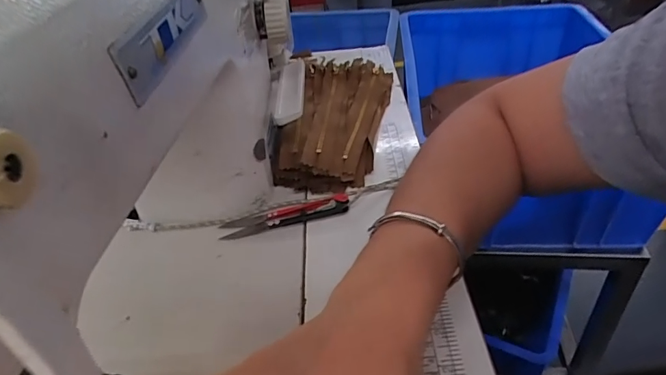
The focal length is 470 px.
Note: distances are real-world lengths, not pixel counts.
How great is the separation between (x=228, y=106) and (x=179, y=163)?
0.211 feet

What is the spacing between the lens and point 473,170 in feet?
1.06

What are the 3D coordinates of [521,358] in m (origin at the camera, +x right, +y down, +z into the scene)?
(0.291, 0.264, 0.717)

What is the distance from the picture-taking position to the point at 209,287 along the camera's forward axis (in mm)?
338

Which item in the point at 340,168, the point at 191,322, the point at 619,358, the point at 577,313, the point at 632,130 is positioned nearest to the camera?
the point at 632,130

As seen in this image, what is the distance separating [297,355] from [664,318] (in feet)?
3.60

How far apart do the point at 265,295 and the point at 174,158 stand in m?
0.12

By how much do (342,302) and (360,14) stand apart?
0.87 m

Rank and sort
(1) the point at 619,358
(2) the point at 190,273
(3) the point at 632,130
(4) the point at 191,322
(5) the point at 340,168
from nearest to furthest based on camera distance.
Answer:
(3) the point at 632,130 → (4) the point at 191,322 → (2) the point at 190,273 → (5) the point at 340,168 → (1) the point at 619,358

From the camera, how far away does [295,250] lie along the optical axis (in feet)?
1.17

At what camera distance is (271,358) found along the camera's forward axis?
9.09 inches

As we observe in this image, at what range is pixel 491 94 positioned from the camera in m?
0.38

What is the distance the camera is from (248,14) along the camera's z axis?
1.213 feet

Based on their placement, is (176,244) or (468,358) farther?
(176,244)

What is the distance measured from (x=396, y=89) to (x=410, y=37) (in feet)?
1.41

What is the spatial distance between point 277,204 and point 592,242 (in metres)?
0.50

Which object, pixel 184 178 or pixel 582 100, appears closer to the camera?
pixel 582 100

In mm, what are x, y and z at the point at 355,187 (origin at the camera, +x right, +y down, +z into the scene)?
(20, 0, 407)

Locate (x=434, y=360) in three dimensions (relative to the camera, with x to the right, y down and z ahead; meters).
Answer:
(0.060, 0.102, 0.276)

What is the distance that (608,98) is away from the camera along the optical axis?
0.28 meters

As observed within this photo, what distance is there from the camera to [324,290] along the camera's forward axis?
32.3cm

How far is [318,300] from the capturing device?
317 mm

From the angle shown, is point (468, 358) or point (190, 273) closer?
point (468, 358)
